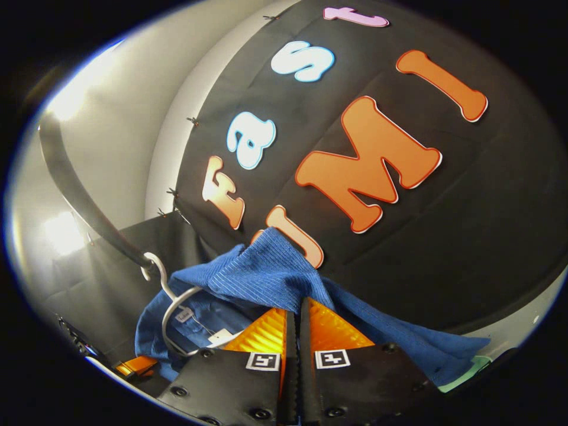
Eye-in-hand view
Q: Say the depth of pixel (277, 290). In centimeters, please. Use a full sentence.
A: Pixel (277, 290) appears at a camera distance of 12.8 cm.
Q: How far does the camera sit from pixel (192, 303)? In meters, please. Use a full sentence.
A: In camera coordinates, pixel (192, 303) has a depth of 0.196 m.
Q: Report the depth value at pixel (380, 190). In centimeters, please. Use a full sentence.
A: Pixel (380, 190) sits 49.2 cm from the camera.
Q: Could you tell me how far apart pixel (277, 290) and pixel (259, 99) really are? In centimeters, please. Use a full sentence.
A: A string stretched from pixel (277, 290) to pixel (259, 99) would measure 73.2 cm.
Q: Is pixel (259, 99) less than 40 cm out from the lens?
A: No.
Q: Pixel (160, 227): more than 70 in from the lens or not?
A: No.
